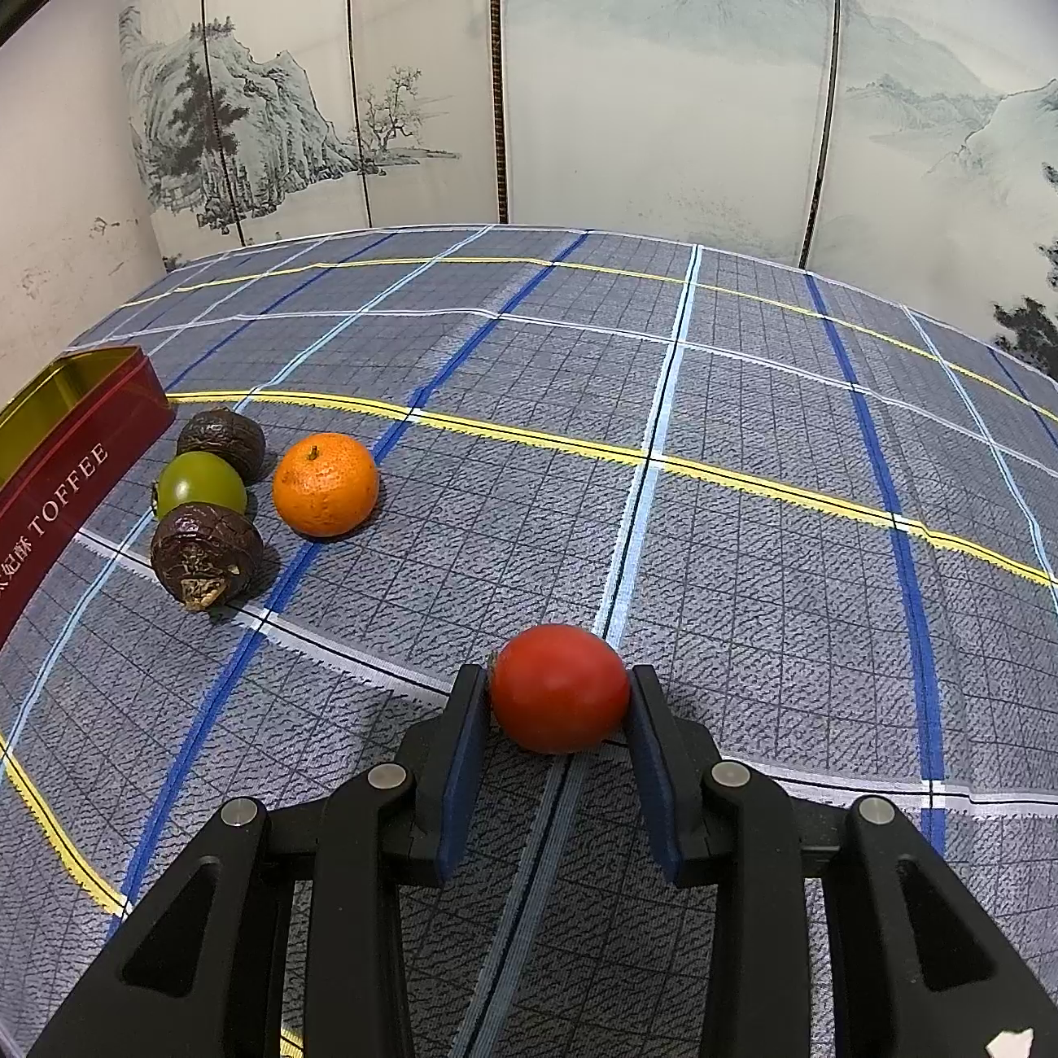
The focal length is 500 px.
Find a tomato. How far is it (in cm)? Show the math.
Location: (558, 688)
Edge pixels: (490, 689), (629, 689)
Size in the image = 629 − 490 = 139 px
Real size ≈ 3.1 cm
Depth = focal length × real size / size in the image = 500 × 3.1 / 139 = 11.2 cm
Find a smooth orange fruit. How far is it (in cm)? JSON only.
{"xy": [328, 479], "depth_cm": 14.7}
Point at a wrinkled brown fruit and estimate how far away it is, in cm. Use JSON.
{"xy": [206, 553], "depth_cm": 12.2}
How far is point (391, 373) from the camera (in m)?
0.232
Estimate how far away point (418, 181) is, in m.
0.774
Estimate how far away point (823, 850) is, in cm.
6.2
